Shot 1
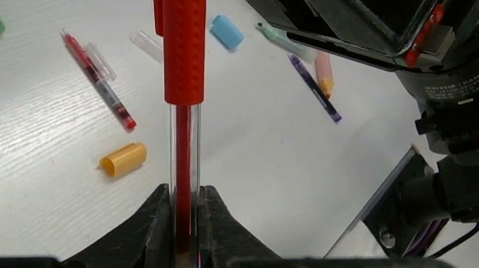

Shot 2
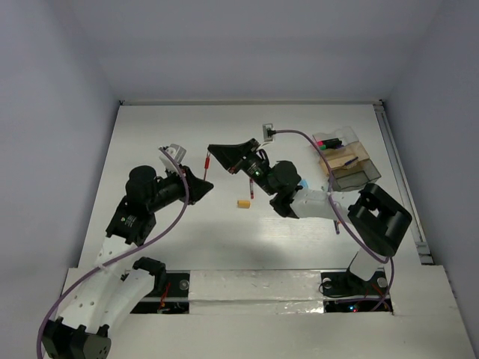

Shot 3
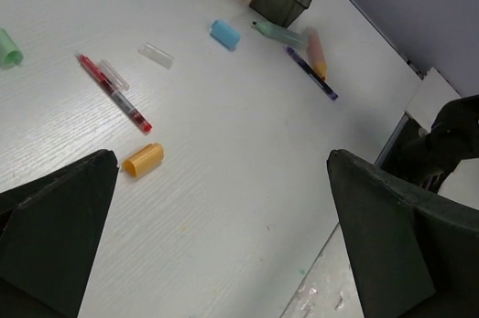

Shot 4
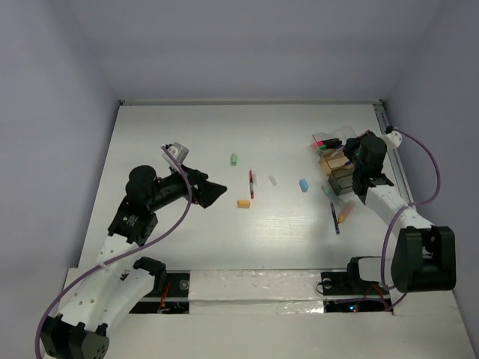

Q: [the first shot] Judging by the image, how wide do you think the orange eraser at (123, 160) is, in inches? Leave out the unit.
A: 1.0
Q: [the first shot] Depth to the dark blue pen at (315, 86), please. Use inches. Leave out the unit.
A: 22.0
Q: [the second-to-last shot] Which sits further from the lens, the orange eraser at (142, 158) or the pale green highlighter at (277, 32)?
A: pale green highlighter
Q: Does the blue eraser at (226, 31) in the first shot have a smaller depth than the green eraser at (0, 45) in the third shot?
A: No.
